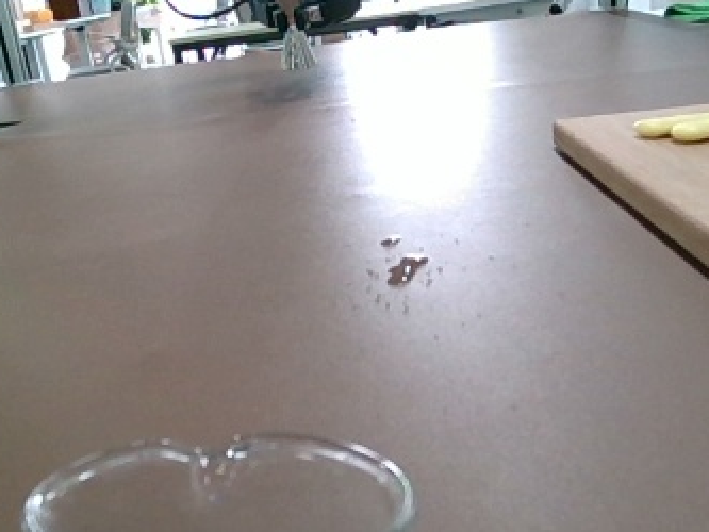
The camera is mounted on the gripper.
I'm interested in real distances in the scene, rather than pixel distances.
The distance from the spot at column 41, row 435 to the spot at column 297, row 507 is 17cm.
The estimated depth of the spot at column 39, row 228 from the camera is 53cm.
From the camera's viewpoint, the farther of the spot at column 575, row 239 and the spot at column 297, row 507 is the spot at column 575, row 239.
The distance from the camera to the spot at column 241, row 501 comes out to 14cm.
The spot at column 41, row 435 appears at a camera distance of 27cm.
Looking through the camera, the spot at column 41, row 92 is about 139cm away.
